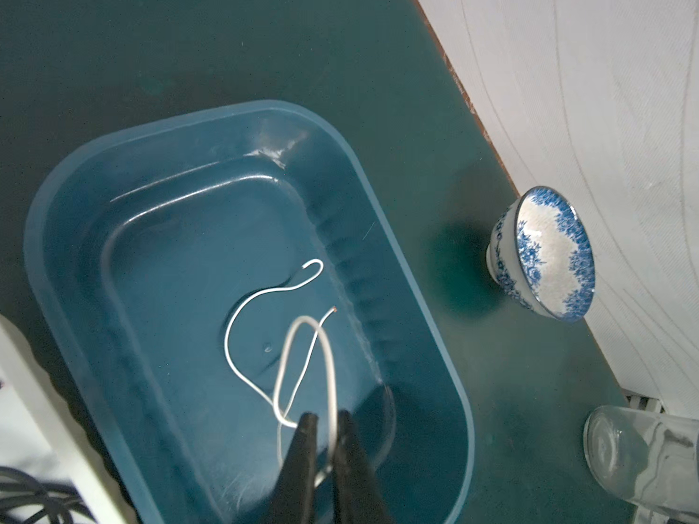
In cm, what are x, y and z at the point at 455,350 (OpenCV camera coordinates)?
(9.3, 7.4, 29.8)

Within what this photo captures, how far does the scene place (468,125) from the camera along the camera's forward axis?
366 mm

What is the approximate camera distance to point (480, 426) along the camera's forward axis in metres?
0.297

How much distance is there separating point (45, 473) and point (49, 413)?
6.8 centimetres

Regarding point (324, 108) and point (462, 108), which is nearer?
point (324, 108)

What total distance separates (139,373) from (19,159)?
128mm

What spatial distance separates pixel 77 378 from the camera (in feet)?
0.366

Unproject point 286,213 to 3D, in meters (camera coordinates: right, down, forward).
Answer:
(-0.047, -0.034, 0.228)

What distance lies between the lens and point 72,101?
0.174 meters

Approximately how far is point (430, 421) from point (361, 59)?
11.67 inches

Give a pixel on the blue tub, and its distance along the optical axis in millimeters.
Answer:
(430, 323), 198 millimeters

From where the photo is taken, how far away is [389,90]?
313mm

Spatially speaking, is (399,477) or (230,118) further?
(399,477)

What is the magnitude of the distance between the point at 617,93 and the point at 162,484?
1.556 ft

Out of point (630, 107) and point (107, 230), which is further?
point (630, 107)

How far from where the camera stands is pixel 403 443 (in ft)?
0.762

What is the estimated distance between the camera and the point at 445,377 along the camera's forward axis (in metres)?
0.204

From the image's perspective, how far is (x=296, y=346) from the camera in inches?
8.58
